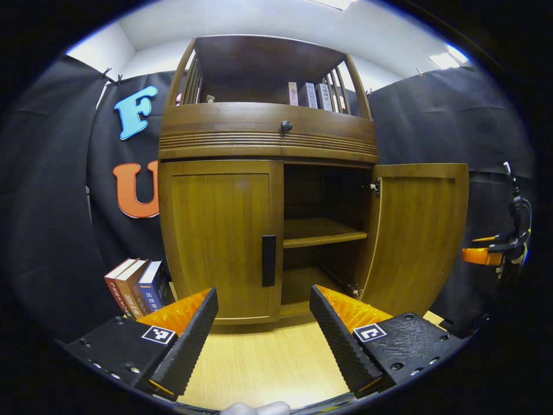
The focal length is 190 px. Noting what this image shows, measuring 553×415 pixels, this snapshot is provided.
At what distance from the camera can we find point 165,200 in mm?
337

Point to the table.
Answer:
[257,363]

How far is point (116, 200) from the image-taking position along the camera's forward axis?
626 millimetres

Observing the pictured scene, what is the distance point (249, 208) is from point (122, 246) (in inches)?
30.73

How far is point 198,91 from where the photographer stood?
56.4cm

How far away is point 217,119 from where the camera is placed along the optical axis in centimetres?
34.0

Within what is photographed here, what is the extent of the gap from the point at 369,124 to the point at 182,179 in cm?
50.5

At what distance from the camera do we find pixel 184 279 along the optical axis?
380 mm

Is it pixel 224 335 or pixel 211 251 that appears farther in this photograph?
pixel 224 335

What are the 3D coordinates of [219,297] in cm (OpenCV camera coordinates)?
(-14.8, 26.8, 41.6)

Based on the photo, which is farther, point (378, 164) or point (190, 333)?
point (378, 164)

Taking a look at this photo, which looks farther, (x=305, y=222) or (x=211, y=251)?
(x=305, y=222)

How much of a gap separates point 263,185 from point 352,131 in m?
0.287

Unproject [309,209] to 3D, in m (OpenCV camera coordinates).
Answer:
(0.143, 0.010, 0.799)

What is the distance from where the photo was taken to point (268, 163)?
0.381 meters

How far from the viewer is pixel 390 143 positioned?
97.3cm

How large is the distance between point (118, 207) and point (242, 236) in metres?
0.710

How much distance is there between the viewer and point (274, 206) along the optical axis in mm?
402

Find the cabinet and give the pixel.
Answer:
[269,150]
